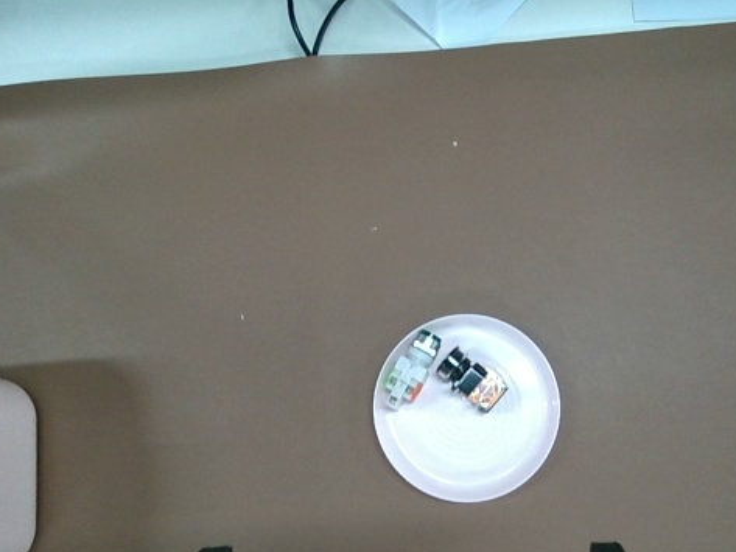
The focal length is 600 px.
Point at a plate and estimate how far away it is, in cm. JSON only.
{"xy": [464, 459], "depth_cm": 60.2}
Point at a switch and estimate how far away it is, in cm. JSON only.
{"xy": [476, 384], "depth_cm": 59.4}
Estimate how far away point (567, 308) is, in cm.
62.2
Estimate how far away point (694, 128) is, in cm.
64.7
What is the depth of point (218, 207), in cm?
64.9
